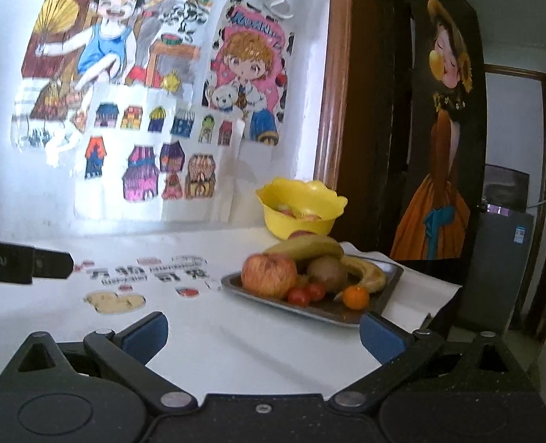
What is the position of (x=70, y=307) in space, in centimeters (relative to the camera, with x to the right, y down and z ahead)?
(-21.5, 8.8, 25.2)

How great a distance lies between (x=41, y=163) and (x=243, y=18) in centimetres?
57.6

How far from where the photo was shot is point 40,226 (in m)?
0.414

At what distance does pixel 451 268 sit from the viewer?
49.92 inches

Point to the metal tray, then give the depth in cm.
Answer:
[387,287], 39.3 cm

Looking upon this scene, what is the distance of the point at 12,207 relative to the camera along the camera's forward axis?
36.9cm

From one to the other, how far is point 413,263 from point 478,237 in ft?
2.741

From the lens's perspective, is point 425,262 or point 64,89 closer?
point 64,89

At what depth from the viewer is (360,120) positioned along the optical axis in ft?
2.677

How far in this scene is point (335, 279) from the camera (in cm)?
37.5

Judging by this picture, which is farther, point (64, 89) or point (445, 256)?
point (445, 256)

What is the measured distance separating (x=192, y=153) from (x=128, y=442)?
2.062 ft

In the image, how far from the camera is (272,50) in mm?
716

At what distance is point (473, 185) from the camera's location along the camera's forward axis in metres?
1.232

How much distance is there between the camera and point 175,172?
1.948 ft

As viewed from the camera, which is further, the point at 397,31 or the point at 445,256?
the point at 445,256

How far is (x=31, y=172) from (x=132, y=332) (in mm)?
493

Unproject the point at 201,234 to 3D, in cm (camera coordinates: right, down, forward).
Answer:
(-15.5, 2.7, 63.3)
